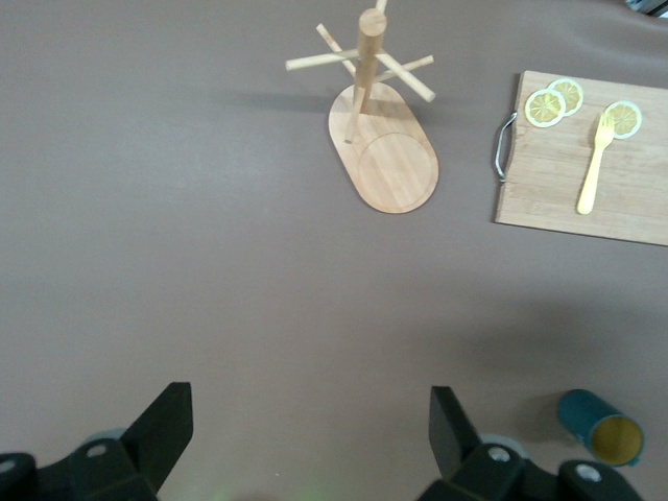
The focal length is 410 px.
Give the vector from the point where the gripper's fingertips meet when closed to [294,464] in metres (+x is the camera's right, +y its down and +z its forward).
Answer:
(-0.065, 0.310, 0.549)

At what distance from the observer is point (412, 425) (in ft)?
2.302

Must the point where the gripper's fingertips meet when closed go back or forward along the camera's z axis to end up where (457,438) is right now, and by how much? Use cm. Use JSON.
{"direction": "back", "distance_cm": 4.8}

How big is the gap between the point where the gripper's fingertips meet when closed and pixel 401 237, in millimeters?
527

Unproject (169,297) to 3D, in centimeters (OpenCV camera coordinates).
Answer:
(-28.5, 7.3, 68.6)

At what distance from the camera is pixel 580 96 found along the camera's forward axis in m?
0.623

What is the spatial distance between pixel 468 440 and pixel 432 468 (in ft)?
2.256

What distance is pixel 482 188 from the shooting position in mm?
660

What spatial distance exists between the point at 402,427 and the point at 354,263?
300mm

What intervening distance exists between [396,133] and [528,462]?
1.947 feet

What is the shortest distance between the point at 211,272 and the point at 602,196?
25.57 inches

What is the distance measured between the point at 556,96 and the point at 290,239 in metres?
0.475

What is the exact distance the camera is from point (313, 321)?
68.6 centimetres

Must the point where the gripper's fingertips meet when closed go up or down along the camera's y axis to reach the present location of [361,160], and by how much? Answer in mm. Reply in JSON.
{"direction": "up", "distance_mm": 214}

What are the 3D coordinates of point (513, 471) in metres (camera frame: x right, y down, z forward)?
(0.043, 0.053, 0.099)

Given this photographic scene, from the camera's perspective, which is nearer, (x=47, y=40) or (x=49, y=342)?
(x=47, y=40)

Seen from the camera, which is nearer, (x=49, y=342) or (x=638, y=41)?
(x=638, y=41)

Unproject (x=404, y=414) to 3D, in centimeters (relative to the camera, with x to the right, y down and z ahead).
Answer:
(11.7, 27.8, 70.0)

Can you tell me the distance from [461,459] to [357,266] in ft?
1.847

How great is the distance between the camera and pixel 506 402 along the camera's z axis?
0.695 m

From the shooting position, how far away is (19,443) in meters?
0.717

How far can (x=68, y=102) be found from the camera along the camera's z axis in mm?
656

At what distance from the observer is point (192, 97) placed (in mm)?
653

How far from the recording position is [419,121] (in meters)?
0.651
